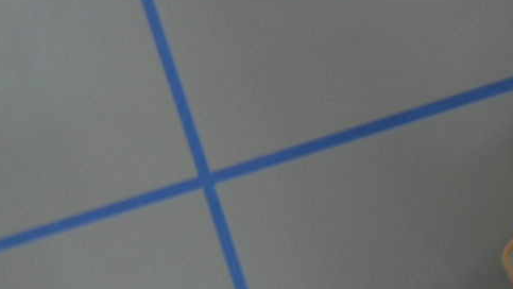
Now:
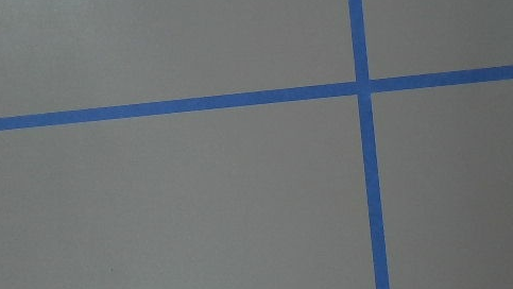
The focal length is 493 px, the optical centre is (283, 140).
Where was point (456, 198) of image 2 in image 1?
[317, 262]
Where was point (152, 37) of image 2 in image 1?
[10, 170]
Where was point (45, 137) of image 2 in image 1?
out of view
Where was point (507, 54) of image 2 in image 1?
[335, 120]
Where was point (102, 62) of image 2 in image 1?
out of view
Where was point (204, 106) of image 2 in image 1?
[71, 225]
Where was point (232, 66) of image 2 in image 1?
[88, 182]
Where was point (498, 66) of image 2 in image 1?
[329, 133]
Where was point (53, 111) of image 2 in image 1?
out of view
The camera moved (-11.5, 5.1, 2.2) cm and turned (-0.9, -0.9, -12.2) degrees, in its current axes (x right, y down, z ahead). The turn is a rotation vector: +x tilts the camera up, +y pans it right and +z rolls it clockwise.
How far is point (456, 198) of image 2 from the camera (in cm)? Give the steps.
Match in image 1: (317, 262)
Lens distortion: small
With the camera's turn undone = (317, 262) rotated by (0.9, 0.9, 12.2) degrees = (299, 259)
Parallax in x = 299 - 456 = -157 px
Pixels from centre = 299 - 283 = 16 px
Depth = (focal length * move right - pixels from centre * move ahead) / parallax = (493 * (-11.5) - 16 * 2.2) / (-157) = (-5669.5 - 35.2) / (-157) = -5704.7 / (-157) = 36.3 cm
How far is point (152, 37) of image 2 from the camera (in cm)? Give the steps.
Match in image 1: (10, 170)
Lens distortion: small
With the camera's turn undone = (10, 170) rotated by (0.9, 0.9, 12.2) degrees = (21, 105)
Parallax in x = 21 - 152 = -131 px
Pixels from centre = 21 - 283 = -262 px
Depth = (focal length * move right - pixels from centre * move ahead) / parallax = (493 * (-11.5) - (-262) * 2.2) / (-131) = (-5669.5 - (-576.4)) / (-131) = -5093.1 / (-131) = 38.9 cm
